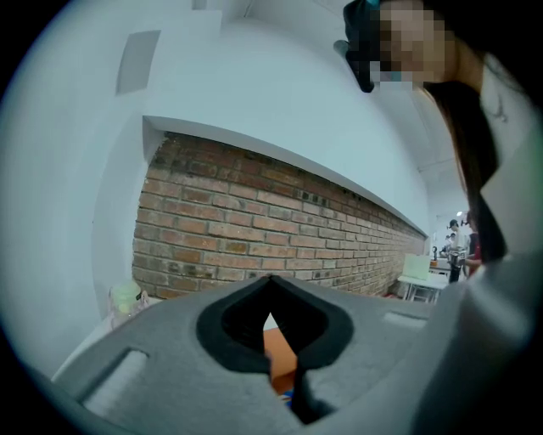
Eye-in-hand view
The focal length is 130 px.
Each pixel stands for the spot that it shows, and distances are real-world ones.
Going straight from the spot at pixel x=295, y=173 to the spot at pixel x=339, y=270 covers 66.5 centimetres.
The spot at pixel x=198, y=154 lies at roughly 46.8 centimetres from the camera.
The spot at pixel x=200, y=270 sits 45.0 centimetres from the camera.
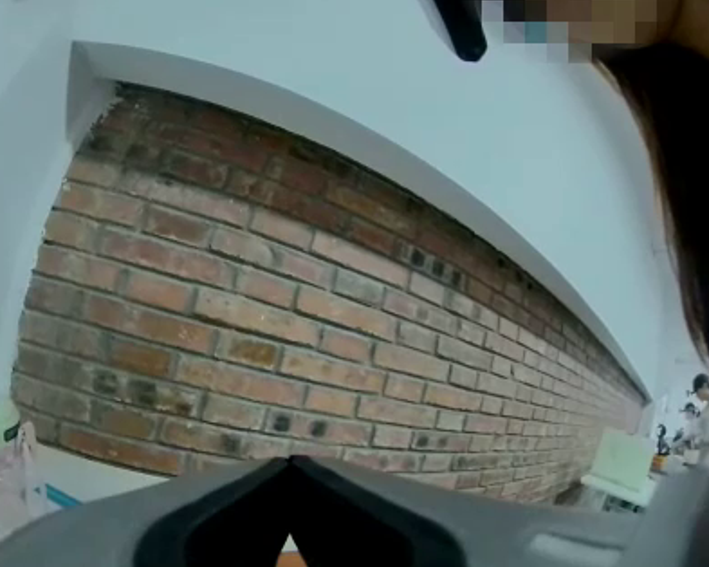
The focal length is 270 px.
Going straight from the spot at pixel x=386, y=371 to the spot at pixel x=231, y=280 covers 37.6 centimetres.
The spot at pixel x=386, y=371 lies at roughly 58.4 centimetres from the camera.
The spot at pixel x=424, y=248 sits 67.4 centimetres from the camera.
